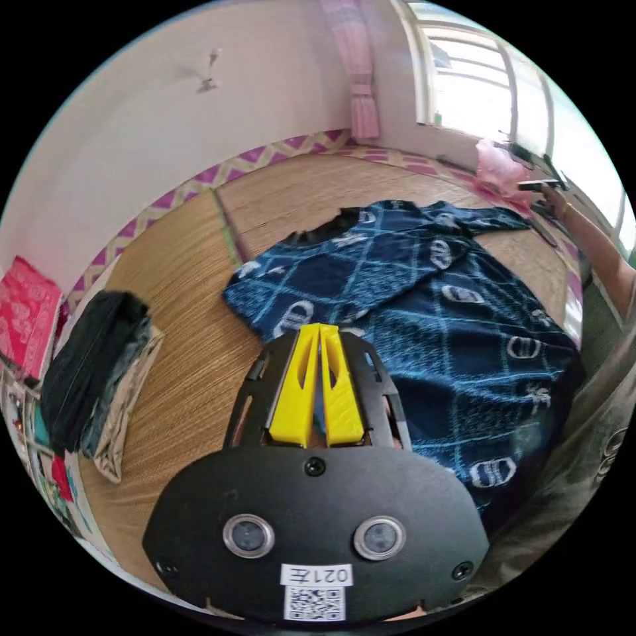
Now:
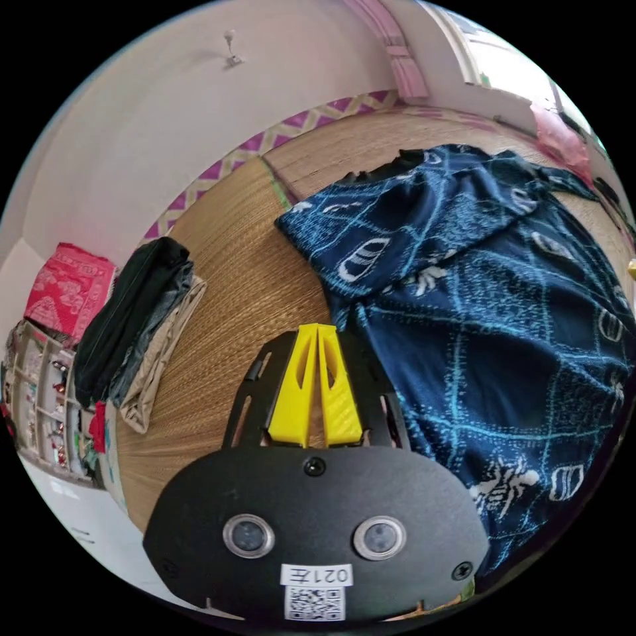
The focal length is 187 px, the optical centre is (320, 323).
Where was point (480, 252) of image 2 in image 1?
[392, 312]
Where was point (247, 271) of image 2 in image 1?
[203, 328]
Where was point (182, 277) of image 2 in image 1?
[141, 330]
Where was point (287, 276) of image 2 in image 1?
[239, 338]
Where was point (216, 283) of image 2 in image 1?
[174, 336]
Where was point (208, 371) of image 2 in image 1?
[176, 423]
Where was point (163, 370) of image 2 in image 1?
[128, 421]
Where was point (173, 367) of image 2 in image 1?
[138, 418]
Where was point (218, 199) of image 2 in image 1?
[169, 234]
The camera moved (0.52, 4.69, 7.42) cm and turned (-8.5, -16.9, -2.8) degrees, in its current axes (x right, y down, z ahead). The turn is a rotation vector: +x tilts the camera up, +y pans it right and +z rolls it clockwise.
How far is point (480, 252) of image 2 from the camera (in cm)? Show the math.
In image 1: (392, 312)
Lens distortion: too large to triangulate
Estimated depth ≈ 19.5 cm
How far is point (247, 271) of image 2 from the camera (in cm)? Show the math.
In image 1: (203, 328)
Lens distortion: too large to triangulate
Estimated depth ≈ 35.1 cm
